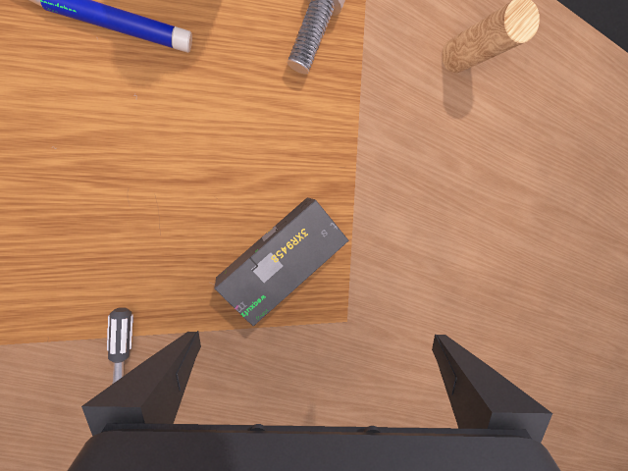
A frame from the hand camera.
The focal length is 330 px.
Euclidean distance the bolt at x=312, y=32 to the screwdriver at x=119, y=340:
11.5 in.
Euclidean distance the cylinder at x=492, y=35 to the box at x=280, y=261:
9.5 in.
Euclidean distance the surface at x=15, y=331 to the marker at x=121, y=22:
10.0 in.
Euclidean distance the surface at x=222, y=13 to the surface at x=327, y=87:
4.0 in.
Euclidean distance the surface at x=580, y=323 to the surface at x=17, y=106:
24.2 in.
